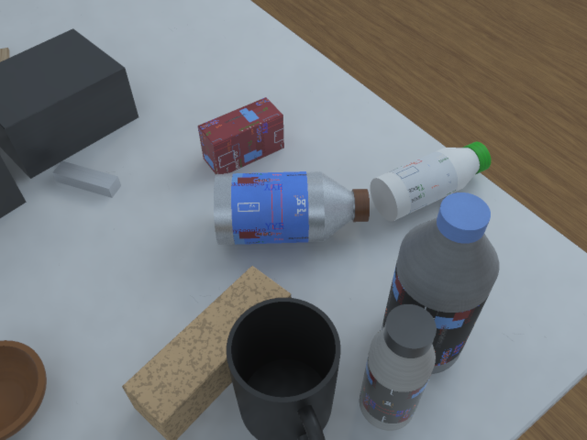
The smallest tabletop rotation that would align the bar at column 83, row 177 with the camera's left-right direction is 20°.
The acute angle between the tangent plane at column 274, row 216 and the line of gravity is 36°.
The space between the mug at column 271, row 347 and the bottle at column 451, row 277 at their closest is 54 millimeters.
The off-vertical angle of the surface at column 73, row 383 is 90°.
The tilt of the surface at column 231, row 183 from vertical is 86°.
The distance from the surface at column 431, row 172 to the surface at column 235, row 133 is 191 millimeters.
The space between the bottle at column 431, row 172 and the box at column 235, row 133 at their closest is 111 millimeters.
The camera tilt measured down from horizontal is 51°.
